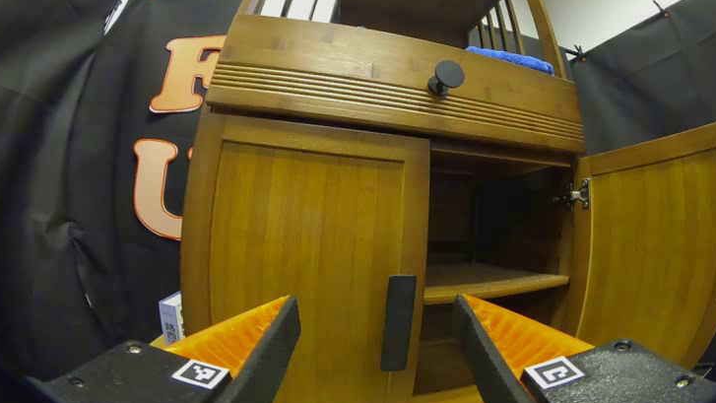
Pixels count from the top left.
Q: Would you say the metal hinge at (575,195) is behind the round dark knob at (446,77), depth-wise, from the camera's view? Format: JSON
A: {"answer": true}
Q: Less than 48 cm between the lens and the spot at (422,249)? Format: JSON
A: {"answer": true}
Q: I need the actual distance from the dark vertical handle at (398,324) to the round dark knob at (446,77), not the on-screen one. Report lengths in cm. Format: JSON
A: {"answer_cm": 32.2}
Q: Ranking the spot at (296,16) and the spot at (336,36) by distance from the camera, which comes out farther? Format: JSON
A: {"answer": "spot at (296,16)"}
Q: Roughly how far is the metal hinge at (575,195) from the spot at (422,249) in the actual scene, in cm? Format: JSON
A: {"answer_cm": 26.7}
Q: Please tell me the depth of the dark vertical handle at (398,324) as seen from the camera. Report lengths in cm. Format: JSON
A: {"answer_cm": 31.9}
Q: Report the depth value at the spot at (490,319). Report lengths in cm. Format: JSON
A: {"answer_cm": 12.7}
